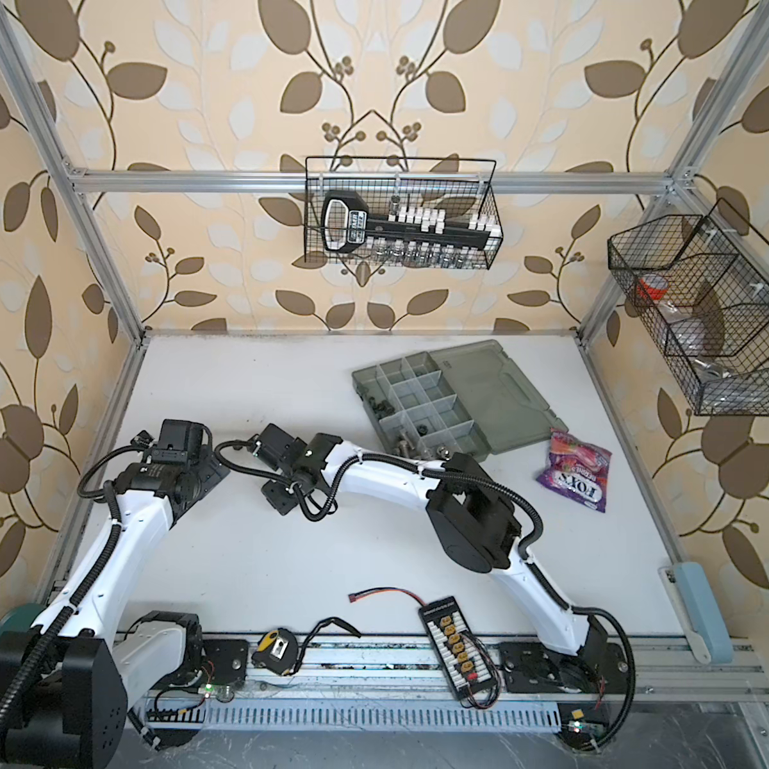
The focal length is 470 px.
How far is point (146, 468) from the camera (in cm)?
59.5
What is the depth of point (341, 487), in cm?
66.1
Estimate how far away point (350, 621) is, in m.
0.799
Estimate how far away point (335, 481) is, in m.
0.643
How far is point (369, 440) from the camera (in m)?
1.036
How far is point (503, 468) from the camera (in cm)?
98.2
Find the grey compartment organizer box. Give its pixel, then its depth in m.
(476, 394), 1.090 m
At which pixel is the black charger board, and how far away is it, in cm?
(443, 619), 77.9 cm
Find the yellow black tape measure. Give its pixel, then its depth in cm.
(276, 643), 75.0 cm
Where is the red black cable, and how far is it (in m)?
(358, 594), 0.827 m
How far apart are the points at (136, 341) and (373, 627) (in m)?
0.924
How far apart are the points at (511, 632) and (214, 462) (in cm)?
57.2
